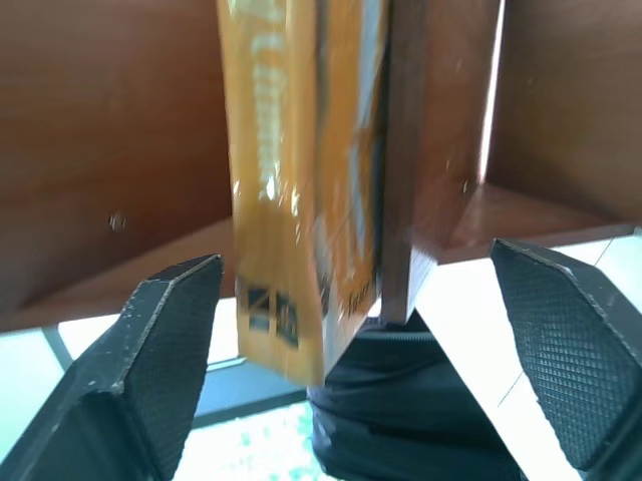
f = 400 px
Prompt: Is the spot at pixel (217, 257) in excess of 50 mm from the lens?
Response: yes

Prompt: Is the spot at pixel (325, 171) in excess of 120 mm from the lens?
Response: no

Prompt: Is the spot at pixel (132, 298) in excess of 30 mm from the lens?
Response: yes

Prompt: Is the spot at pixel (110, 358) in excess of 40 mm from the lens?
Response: yes

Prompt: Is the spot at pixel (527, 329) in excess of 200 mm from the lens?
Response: no

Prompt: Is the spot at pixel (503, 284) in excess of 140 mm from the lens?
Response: no

